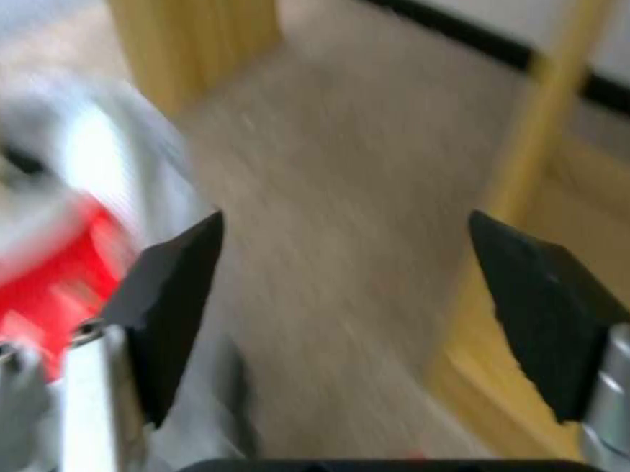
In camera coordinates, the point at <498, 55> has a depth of 0.867m.
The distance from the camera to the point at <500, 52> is 0.864m.
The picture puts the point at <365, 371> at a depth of 0.515m.
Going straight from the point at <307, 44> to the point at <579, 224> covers 0.677m.
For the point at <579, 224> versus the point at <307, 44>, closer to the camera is the point at <579, 224>.
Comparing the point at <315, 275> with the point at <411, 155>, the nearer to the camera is the point at <315, 275>.
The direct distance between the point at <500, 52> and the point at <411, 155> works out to 0.382m.
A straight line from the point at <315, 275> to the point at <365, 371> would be 0.147m long.
